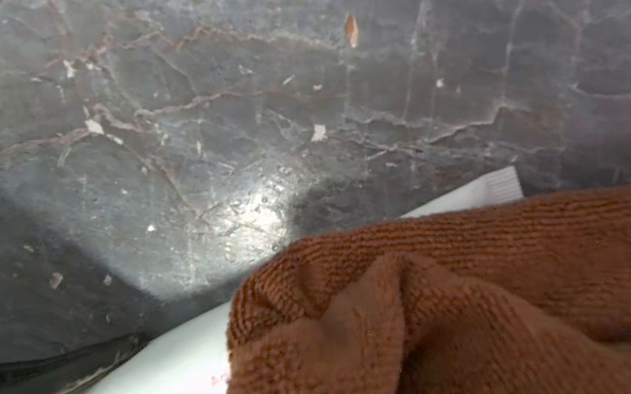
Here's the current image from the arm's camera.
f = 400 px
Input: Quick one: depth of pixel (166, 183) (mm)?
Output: 117
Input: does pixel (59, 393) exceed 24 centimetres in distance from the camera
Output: No.
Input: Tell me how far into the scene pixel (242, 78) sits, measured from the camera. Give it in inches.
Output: 4.0
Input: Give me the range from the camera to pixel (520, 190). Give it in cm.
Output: 10.0
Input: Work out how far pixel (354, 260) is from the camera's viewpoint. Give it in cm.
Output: 9.2
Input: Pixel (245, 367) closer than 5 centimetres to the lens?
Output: No.
